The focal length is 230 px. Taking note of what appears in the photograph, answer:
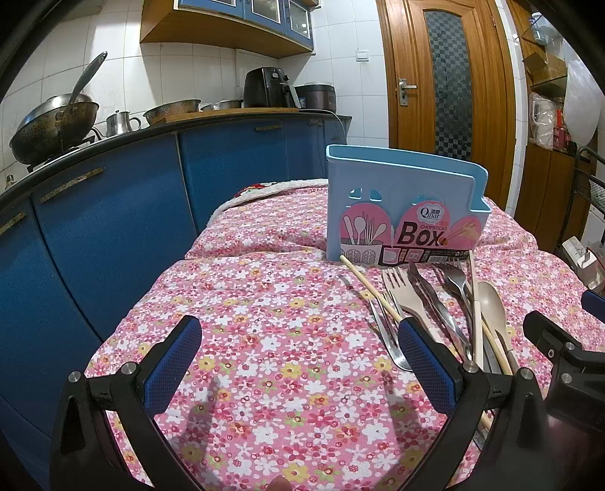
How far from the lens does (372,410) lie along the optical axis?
0.108 m

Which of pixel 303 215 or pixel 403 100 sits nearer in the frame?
pixel 303 215

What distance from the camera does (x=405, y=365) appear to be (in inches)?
5.22

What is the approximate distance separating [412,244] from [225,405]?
0.219 metres

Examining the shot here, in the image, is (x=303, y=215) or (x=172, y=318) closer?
(x=172, y=318)

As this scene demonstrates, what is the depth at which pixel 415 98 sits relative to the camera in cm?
105.1

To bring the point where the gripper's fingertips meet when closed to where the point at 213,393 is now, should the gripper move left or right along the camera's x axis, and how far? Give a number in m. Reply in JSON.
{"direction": "left", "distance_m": 0.057}

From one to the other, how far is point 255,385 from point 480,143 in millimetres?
1608

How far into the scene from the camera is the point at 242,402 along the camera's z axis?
0.389 feet

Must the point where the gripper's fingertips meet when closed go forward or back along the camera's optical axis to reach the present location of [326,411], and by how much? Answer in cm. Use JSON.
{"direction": "back", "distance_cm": 1.9}

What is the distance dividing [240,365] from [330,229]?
15.7cm

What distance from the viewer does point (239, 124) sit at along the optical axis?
2.049ft

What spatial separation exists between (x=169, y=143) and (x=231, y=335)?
0.501 m

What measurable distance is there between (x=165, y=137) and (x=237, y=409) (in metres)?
0.560

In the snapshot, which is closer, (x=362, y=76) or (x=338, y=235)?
(x=338, y=235)

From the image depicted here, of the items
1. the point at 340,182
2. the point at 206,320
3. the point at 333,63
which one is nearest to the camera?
the point at 206,320

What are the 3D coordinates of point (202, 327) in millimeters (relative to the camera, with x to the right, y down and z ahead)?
(-82, 62, 172)

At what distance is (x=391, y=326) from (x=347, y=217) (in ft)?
0.358

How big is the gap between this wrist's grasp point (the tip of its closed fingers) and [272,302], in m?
0.073

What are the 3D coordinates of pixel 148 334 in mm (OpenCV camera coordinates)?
(-134, 72, 163)

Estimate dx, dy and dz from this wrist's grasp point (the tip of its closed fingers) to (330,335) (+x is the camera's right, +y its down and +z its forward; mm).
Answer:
(21, 26, 30)

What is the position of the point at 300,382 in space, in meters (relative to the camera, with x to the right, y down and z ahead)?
(-0.001, 0.082, 0.130)

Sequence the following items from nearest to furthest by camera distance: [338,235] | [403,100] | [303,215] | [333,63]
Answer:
[338,235] → [303,215] → [403,100] → [333,63]

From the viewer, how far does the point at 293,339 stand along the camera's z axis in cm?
16.1

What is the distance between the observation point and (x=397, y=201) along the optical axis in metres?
0.197

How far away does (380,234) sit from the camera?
22.0 cm

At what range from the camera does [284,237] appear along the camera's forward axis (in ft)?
1.018
